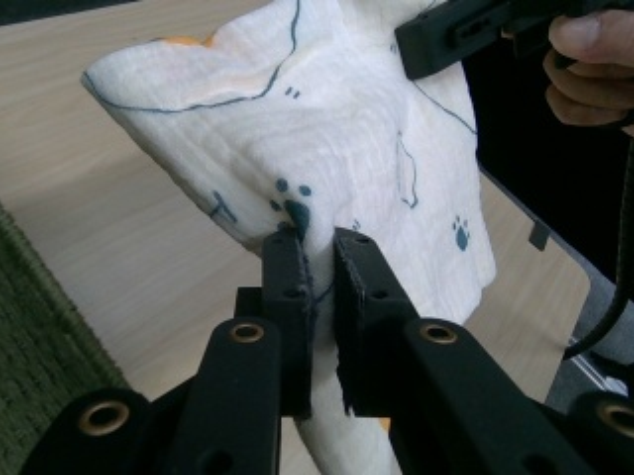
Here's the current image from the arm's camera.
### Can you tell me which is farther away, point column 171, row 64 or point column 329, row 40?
Point column 329, row 40

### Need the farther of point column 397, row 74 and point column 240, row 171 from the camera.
Point column 397, row 74

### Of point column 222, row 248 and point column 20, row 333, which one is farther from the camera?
Point column 222, row 248

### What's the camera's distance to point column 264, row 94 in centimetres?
Around 11.1 cm

